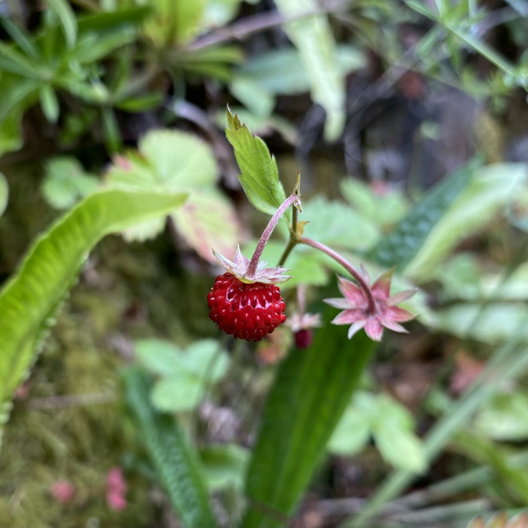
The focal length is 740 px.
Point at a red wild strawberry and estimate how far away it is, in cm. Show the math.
Position in the image: (247, 298)
Endpoints: (237, 247), (257, 340)
Size in the image = sqrt((257 - 237)^2 + (340 - 247)^2) = 95 px
True size: about 1.4 cm
Depth = focal length * true size / size in the image = 740 * 1.4 / 95 = 10.9 cm
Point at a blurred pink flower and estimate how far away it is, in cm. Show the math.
Position in the image: (368, 311)
Endpoints: (324, 301), (414, 316)
Size in the image = sqrt((414 - 324)^2 + (316 - 301)^2) = 91 px
True size: about 1.5 cm
Depth = focal length * true size / size in the image = 740 * 1.5 / 91 = 12.2 cm
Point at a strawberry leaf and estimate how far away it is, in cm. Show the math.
Position in the image: (255, 167)
Endpoints: (228, 109), (274, 211)
Size in the image = sqrt((274 - 228)^2 + (211 - 109)^2) = 112 px
True size: about 1.6 cm
Depth = focal length * true size / size in the image = 740 * 1.6 / 112 = 10.6 cm
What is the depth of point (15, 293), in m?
0.147
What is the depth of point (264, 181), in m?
0.110
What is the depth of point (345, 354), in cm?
17.0
